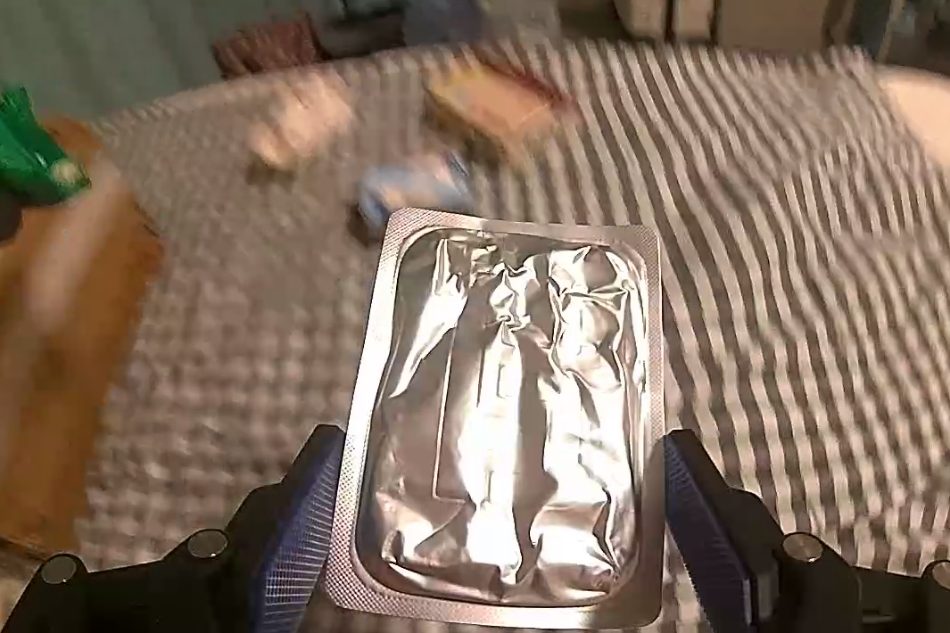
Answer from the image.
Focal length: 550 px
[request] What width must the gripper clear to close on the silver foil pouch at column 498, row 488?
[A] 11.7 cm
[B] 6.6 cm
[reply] B
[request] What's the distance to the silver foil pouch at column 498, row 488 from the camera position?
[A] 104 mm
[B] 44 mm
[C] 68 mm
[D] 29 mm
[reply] A
